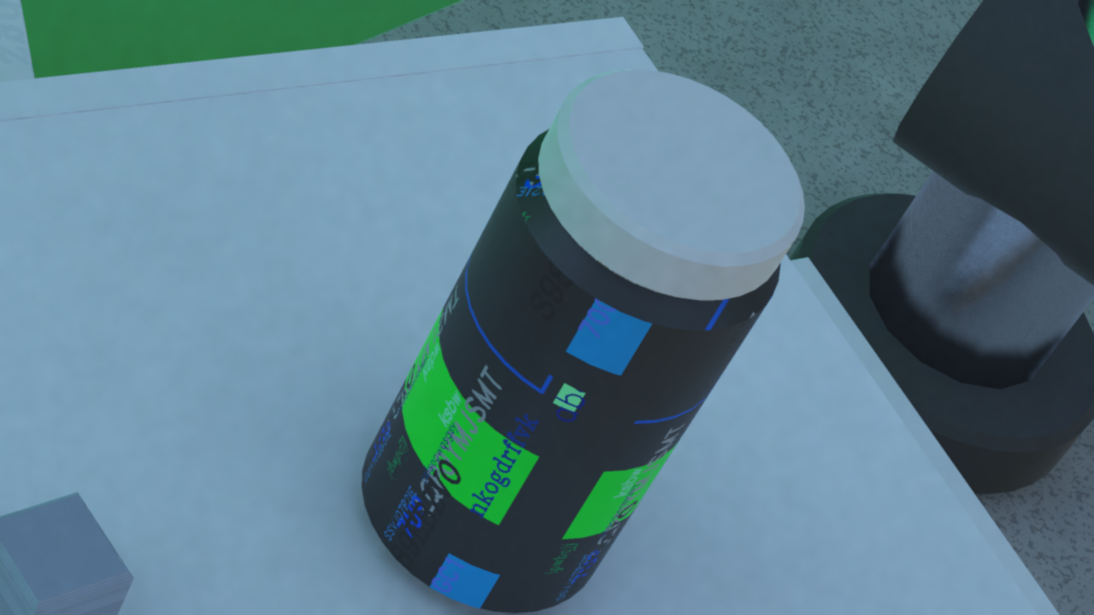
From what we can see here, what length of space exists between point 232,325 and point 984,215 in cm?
41.3

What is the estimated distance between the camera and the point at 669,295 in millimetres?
576

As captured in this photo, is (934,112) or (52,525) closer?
(52,525)

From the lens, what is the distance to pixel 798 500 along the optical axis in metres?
0.722

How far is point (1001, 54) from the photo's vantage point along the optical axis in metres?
0.972

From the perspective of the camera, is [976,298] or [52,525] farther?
[976,298]

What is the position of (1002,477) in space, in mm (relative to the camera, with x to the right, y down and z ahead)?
(179, 67, 1066)

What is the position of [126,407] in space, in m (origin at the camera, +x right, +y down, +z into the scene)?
(-0.102, 0.024, 0.656)

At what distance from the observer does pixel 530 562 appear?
63.6cm

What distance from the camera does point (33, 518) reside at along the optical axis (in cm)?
59.1

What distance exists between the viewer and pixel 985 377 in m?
1.063

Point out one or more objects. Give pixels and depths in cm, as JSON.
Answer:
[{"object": "jar", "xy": [581, 339], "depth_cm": 58.4}]

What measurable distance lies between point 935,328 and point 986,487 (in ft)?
0.227

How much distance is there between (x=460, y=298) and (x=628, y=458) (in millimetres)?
53

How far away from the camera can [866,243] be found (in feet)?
3.606

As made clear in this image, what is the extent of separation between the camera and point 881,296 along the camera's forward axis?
3.513 ft

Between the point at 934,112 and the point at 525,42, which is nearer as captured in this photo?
the point at 525,42

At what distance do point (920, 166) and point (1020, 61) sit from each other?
0.783ft
